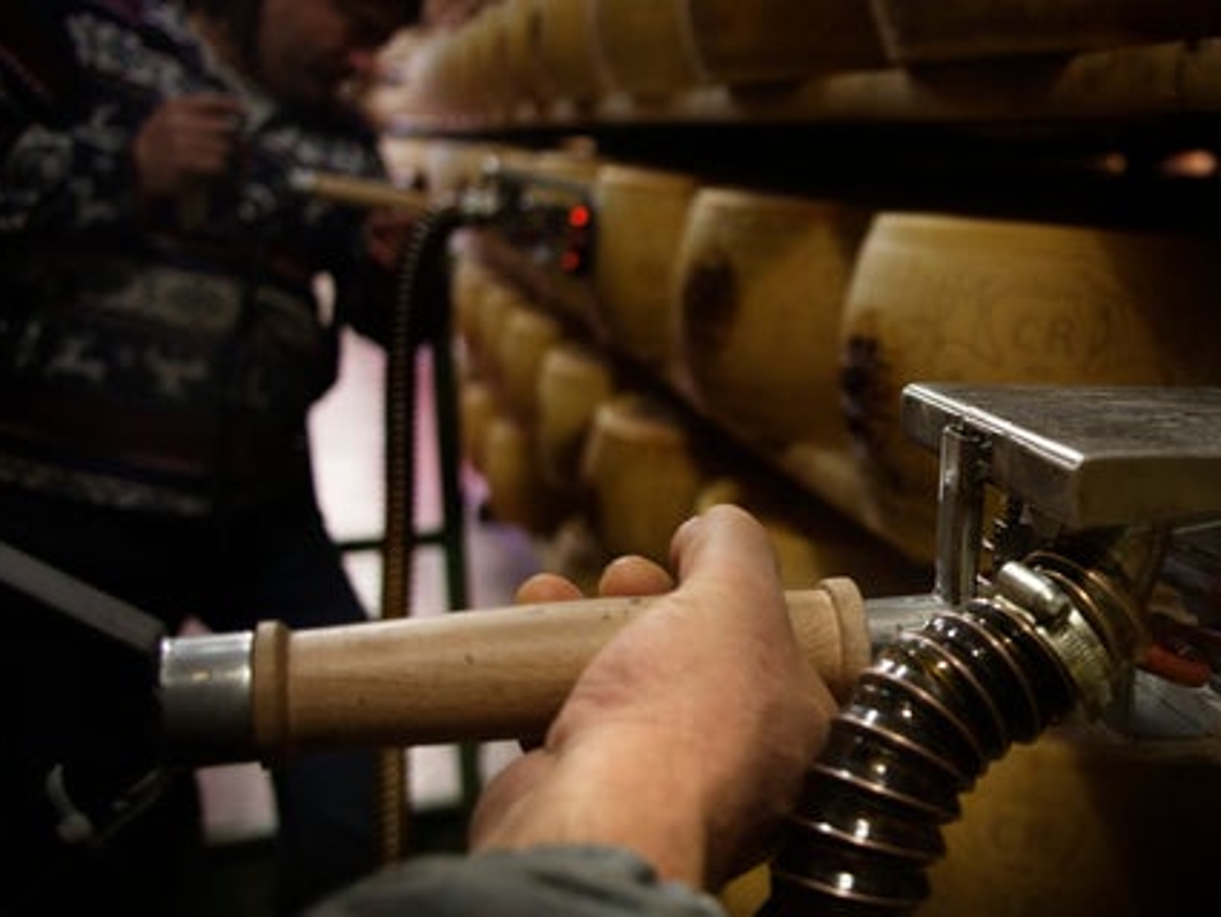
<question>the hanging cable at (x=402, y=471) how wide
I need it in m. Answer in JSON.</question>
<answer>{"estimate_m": 0.04}</answer>
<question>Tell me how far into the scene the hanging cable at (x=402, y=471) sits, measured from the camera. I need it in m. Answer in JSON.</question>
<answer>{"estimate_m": 2.56}</answer>
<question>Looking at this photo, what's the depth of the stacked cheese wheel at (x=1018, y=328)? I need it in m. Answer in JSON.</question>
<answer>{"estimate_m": 1.53}</answer>
